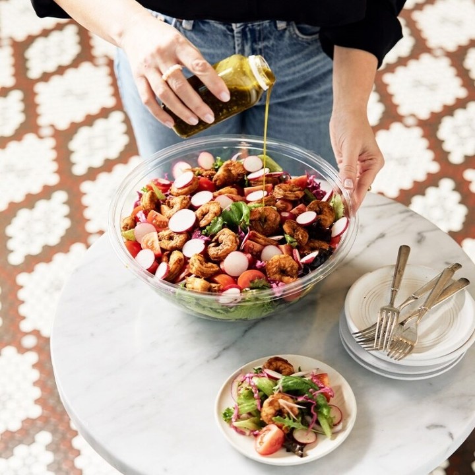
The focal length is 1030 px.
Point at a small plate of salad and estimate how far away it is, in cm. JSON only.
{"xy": [285, 409], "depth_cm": 127.0}
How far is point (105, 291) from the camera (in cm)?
150.6
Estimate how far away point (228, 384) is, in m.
1.343
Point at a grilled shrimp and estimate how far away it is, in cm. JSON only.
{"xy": [278, 407], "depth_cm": 127.4}
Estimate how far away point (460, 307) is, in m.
1.395
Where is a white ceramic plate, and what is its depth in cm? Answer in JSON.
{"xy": [282, 454], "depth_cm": 126.4}
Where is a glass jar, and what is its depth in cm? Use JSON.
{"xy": [238, 86], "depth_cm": 136.6}
